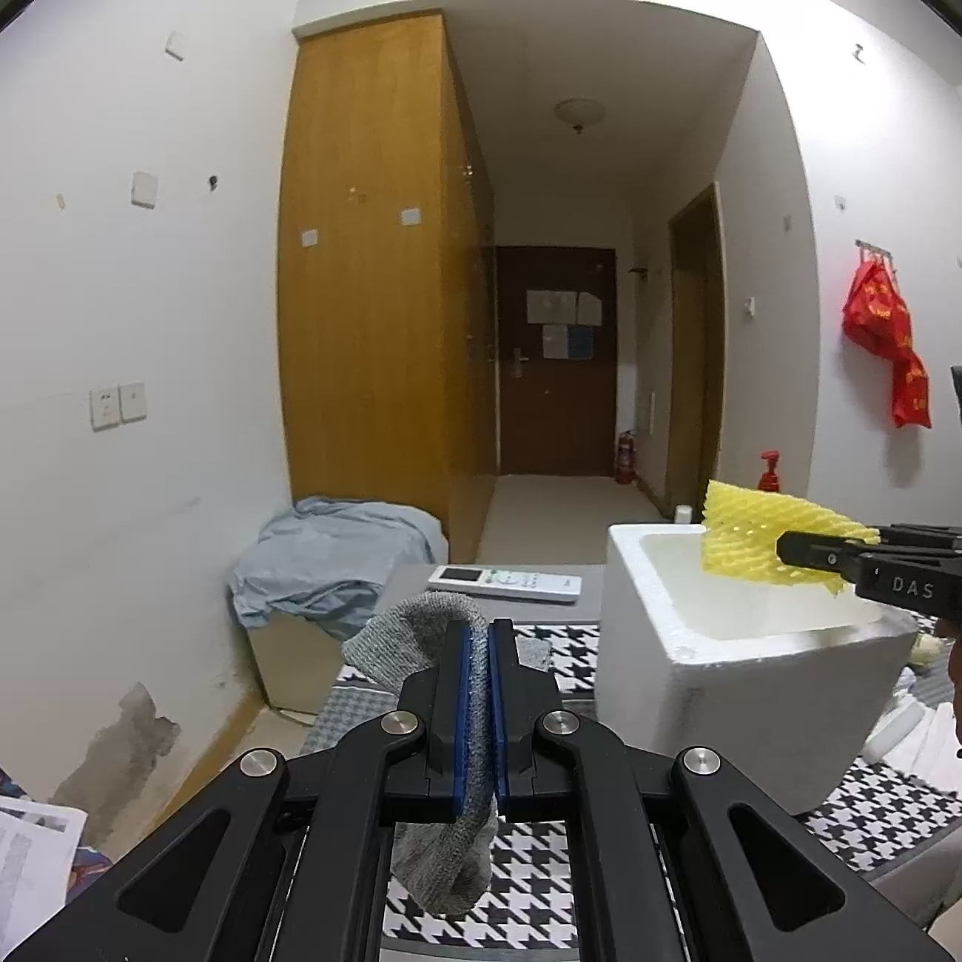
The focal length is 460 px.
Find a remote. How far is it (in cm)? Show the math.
Location: (525, 586)
Opposite edges: (430, 577), (579, 590)
Size in pixels = sqrt((579 - 430)**2 + (590 - 577)**2) = 150 px
Physical size ~ 19.1 cm
Depth = focal length * physical size / size in pixels = 460 * 19.1 / 150 = 58.6 cm
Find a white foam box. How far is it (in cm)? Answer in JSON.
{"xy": [775, 676], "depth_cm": 17.5}
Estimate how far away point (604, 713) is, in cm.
31.7
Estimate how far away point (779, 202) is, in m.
1.140
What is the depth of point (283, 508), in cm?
153.9
